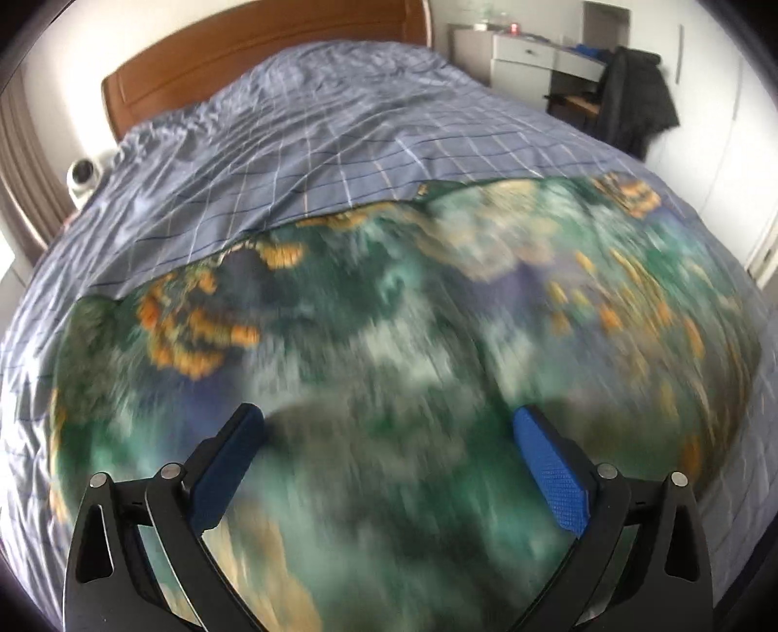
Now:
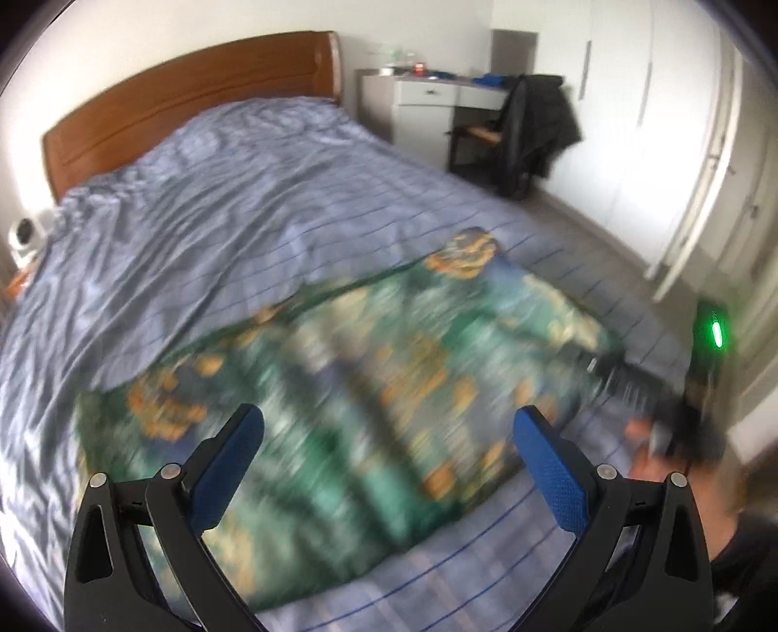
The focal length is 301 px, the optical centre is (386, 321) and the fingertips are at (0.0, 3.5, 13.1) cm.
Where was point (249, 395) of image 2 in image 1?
[350, 304]
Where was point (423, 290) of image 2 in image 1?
[599, 208]
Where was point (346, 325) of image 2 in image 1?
[515, 221]
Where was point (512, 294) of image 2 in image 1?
[689, 243]
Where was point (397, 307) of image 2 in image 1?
[579, 212]
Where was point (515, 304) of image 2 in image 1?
[695, 253]
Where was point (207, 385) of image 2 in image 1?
[270, 291]
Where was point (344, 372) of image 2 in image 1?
[525, 280]
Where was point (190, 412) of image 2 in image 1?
[229, 336]
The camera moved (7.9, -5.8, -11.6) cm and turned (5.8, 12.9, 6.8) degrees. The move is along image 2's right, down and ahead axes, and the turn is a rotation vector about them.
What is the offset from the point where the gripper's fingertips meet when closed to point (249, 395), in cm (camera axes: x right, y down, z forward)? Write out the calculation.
Match in image 1: (350, 304)
Lens distortion: too large to triangulate
Depth ≈ 25.4 cm
Right of the camera ≈ -12.8 cm
Down from the camera ≈ 7.0 cm
From the fingertips = (right, down, depth) − fingertips = (-12.8, 7.0, 25.4) − (0.0, 3.5, 13.1) = (-12.8, 3.5, 12.3) cm
Between the fingers? no
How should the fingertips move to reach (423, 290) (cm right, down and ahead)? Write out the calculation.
Match in image 1: (599, 208)
Lens distortion: too large to triangulate
Depth ≈ 35.4 cm
Right of the camera = (x − centre x) × depth / focal length = (423 − 386) × 35.4 / 301 = 4.4 cm
Down from the camera = (y − centre y) × depth / focal length = (290 − 321) × 35.4 / 301 = -3.6 cm
From the fingertips = (right, down, depth) − fingertips = (4.4, -3.6, 35.4) − (0.0, 3.5, 13.1) = (4.4, -7.1, 22.3) cm
Between the fingers? no
